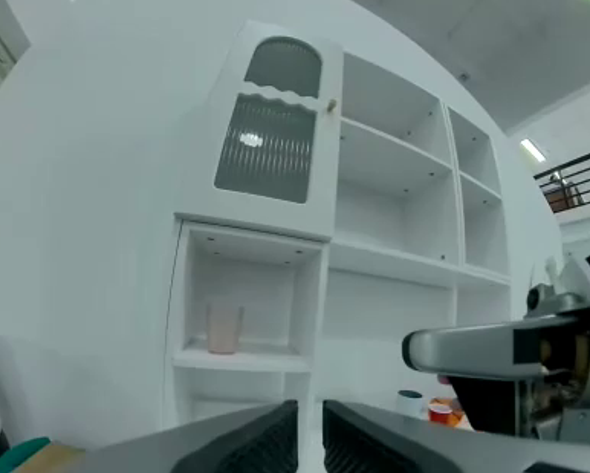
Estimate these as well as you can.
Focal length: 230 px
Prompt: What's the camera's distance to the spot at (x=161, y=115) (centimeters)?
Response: 69.2

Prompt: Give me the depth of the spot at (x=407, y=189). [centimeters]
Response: 76.8

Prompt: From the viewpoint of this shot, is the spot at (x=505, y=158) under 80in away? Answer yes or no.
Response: yes

